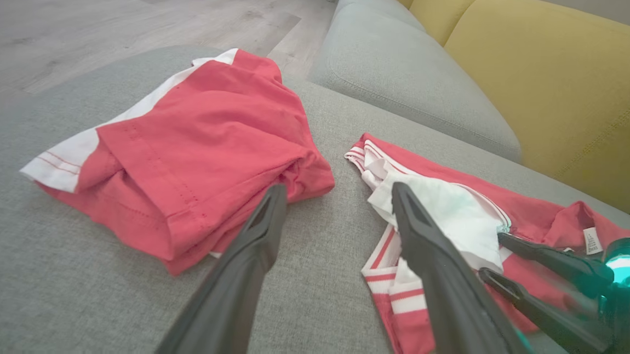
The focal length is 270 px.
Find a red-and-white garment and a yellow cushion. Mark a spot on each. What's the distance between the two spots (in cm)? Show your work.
Red-and-white garment: at (167, 172), depth ≈ 15.1 cm
Yellow cushion: at (579, 75), depth ≈ 62.8 cm
Gap in the image plane ≈ 72.5 cm
Depth gap = 62.8 - 15.1 = 47.7 cm
Total distance = √(gap in the image plane² + depth gap²) = √(72.5² + 47.7²) = 86.8 cm
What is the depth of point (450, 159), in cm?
35.1
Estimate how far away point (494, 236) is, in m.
0.22
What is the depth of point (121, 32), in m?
1.03
